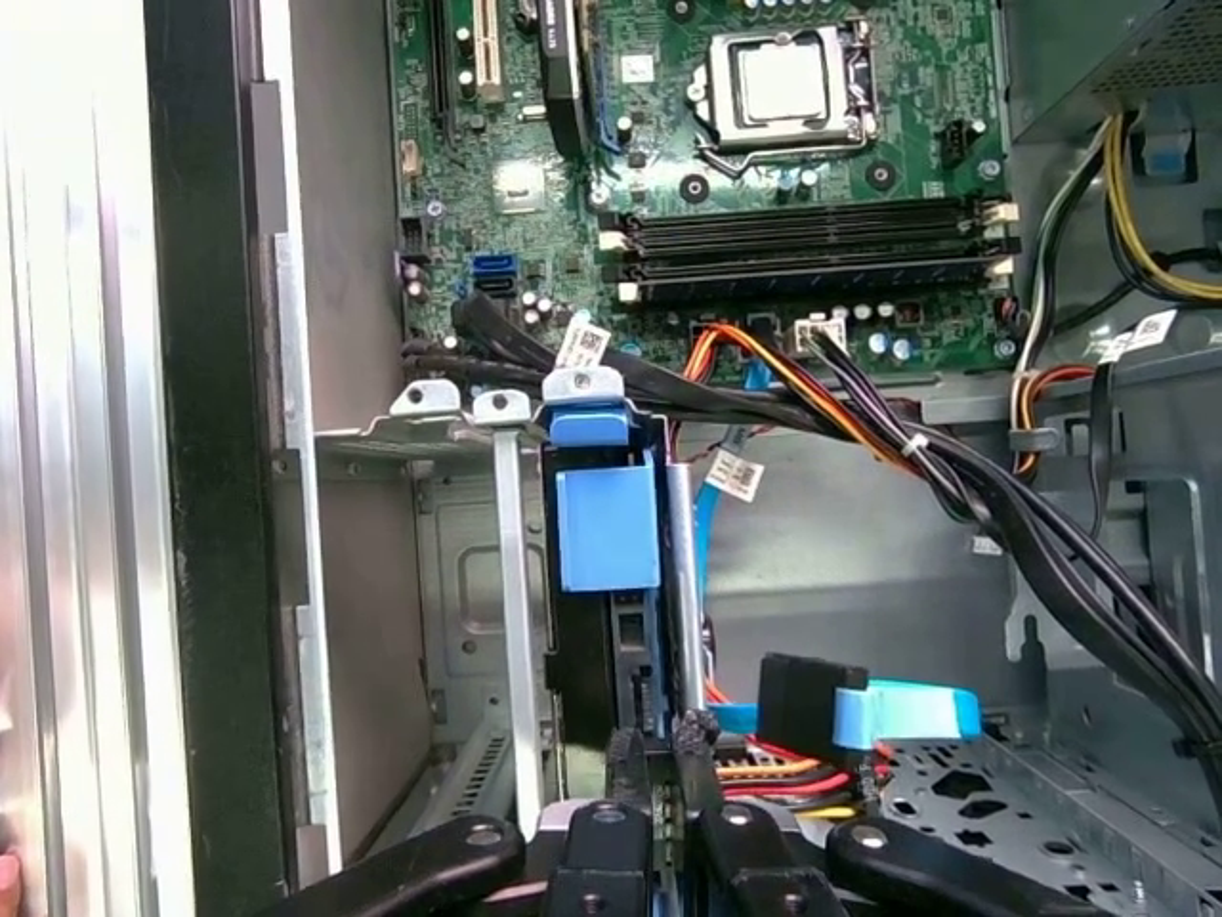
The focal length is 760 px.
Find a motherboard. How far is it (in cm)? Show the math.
Location: (652, 170)
Edge pixels: (400, 187), (1005, 187)
Apparent span = 1005 − 400 = 605 px
True span ≈ 24.3 cm
Distance = focal length × true span / apparent span = 760 × 24.3 / 605 = 30.5 cm
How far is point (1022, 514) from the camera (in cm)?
21.8
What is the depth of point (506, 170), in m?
0.304
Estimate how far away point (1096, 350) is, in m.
0.305
